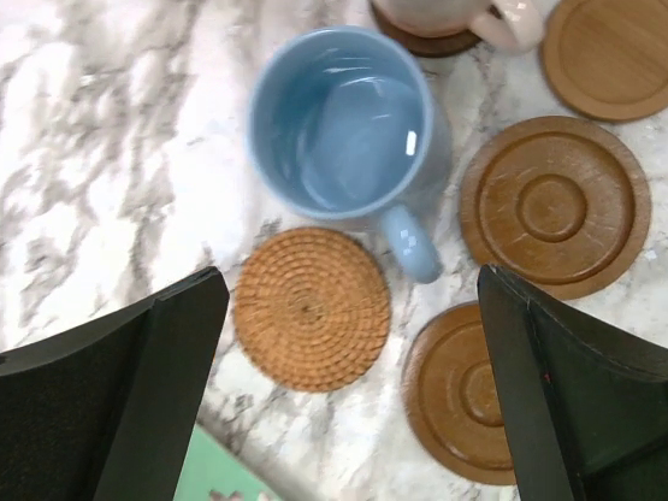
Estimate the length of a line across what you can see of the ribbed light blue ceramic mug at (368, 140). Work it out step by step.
Actual size ≈ 8.4 cm
Edges: (323, 222), (414, 60)
Size in the image = √((414 − 323)² + (222 − 60)²) = 186 px
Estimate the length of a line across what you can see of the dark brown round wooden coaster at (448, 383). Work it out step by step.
Actual size ≈ 9.7 cm
Edges: (433, 319), (468, 478)
Size in the image = √((468 − 433)² + (478 − 319)²) = 163 px
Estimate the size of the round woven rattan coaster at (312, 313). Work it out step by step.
Actual size ≈ 10.6 cm
Edges: (311, 228), (311, 390)
Size in the image = 390 − 228 = 162 px
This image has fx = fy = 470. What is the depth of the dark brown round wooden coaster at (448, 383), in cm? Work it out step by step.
Depth = focal length × actual size ÷ size in the image = 470 × 9.7 ÷ 163 = 28.0 cm
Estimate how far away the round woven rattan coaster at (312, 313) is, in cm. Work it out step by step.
Depth = focal length × actual size ÷ size in the image = 470 × 10.6 ÷ 162 = 30.8 cm
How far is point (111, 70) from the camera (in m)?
0.35
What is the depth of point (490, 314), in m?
0.14
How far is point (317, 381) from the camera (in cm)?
30.6
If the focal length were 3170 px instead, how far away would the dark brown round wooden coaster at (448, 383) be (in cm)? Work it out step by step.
Depth = focal length × actual size ÷ size in the image = 3170 × 9.7 ÷ 163 = 188.6 cm
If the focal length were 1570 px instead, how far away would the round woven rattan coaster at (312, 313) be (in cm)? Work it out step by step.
Depth = focal length × actual size ÷ size in the image = 1570 × 10.6 ÷ 162 = 102.7 cm
